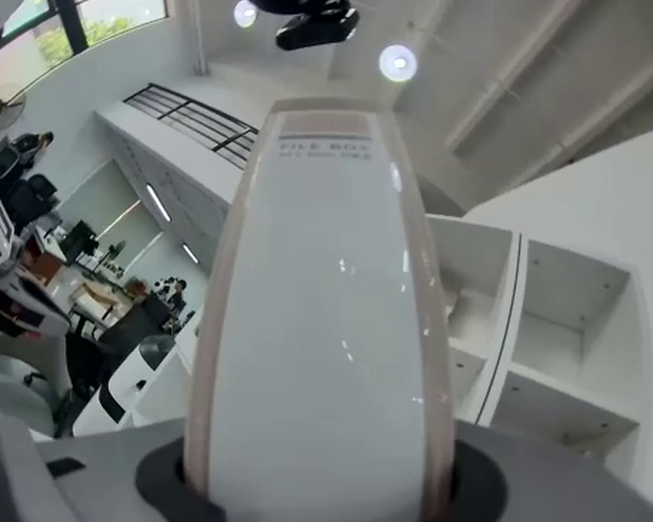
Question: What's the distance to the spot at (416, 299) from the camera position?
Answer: 6.7 centimeters

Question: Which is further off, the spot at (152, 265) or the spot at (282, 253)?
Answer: The spot at (152, 265)

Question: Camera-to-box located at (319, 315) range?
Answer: 6.4 centimeters

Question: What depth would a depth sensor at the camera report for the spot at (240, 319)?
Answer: 6.3 centimeters

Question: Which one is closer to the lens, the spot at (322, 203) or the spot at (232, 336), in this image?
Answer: The spot at (232, 336)

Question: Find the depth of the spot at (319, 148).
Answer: 10.4 centimeters

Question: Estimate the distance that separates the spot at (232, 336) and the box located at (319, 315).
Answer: 2.8 centimeters

